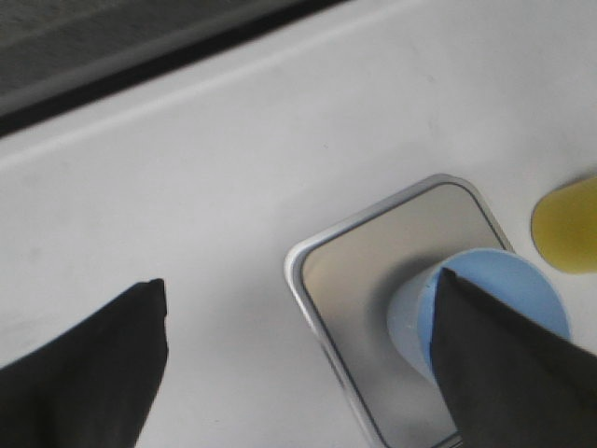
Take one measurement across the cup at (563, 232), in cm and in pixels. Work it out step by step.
Real span ~ 5.9 cm
Edges: (563, 188), (563, 271)
Apparent span = 271 - 188 = 83 px
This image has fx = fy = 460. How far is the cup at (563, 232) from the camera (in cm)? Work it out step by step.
Depth = focal length * real span / apparent span = 460 * 5.9 / 83 = 32.7 cm
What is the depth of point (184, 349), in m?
0.310
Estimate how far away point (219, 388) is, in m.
0.307
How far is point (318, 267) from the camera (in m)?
0.294
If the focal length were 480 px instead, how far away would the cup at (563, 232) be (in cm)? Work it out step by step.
Depth = focal length * real span / apparent span = 480 * 5.9 / 83 = 34.1 cm
